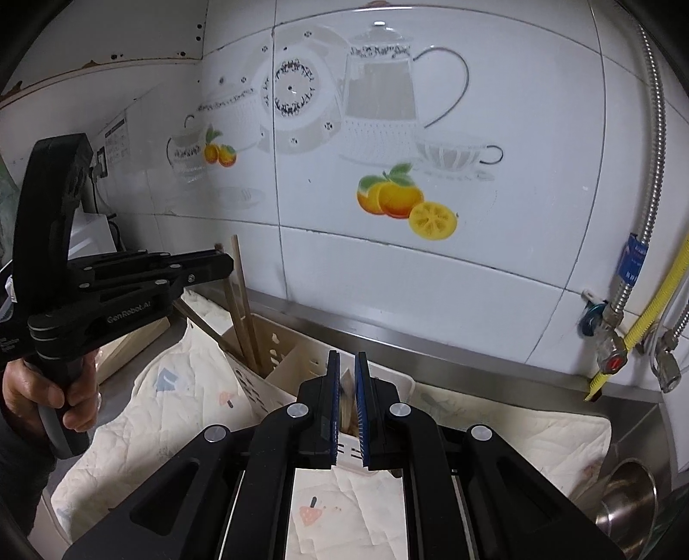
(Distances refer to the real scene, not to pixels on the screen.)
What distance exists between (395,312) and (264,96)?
0.951 ft

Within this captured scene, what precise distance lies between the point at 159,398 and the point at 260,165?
37.6 cm

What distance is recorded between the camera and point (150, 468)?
0.742 ft

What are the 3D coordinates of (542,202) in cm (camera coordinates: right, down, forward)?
(17.4, -8.0, 17.4)

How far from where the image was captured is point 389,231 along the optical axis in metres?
0.256

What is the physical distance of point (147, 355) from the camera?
407 mm

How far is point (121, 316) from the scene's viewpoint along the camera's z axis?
3.45 inches

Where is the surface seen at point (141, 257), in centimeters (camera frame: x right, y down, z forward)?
(-15.1, -2.6, 15.4)

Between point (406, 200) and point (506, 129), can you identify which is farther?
point (406, 200)

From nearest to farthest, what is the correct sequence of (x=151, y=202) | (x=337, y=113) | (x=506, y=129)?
(x=506, y=129)
(x=337, y=113)
(x=151, y=202)

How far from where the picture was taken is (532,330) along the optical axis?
0.239 metres

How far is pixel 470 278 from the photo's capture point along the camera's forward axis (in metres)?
0.245

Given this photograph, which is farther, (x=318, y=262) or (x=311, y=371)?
(x=318, y=262)

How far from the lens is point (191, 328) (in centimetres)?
42.9

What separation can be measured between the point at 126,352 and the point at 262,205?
0.399 meters

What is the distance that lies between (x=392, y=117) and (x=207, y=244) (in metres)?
0.335

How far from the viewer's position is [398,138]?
0.203 metres
